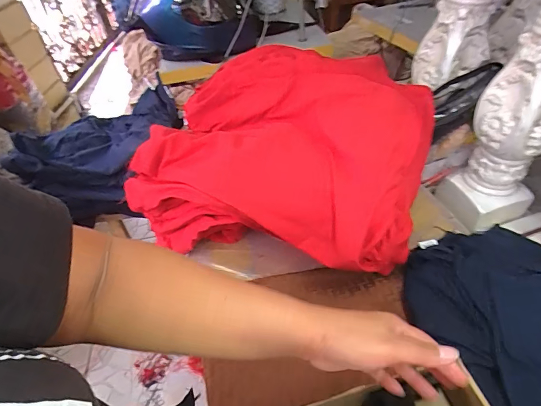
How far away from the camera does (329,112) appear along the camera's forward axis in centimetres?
56.5

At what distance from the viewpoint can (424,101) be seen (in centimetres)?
59.4

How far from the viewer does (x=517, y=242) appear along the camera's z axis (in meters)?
0.538

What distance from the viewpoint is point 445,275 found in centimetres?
47.8

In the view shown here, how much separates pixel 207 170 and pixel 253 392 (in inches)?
12.58

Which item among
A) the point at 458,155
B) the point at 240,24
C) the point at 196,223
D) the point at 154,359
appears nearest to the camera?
the point at 196,223

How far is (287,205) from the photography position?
49.5cm

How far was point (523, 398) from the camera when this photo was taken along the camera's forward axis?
1.234 ft

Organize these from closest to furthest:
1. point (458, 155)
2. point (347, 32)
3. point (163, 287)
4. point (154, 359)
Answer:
point (163, 287), point (458, 155), point (154, 359), point (347, 32)

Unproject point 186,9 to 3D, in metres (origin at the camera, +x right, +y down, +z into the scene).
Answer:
(-0.231, -0.531, 0.931)

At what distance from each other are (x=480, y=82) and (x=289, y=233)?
45.9 cm

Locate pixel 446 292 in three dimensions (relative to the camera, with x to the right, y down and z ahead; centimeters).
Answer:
(24.0, 12.1, 46.2)

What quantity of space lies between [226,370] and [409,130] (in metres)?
0.451

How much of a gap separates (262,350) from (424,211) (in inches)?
18.45

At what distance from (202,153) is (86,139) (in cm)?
69.3

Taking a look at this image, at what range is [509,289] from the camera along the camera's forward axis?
1.396ft

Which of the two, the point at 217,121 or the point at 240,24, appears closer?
the point at 217,121

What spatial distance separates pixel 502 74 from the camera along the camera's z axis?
22.26 inches

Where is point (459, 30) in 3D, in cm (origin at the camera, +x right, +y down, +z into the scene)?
(35.5, -32.3, 63.6)

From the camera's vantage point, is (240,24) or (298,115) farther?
(240,24)

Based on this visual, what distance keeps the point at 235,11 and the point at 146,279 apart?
92.6cm

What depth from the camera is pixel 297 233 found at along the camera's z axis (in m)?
0.489

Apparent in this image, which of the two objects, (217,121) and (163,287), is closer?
(163,287)
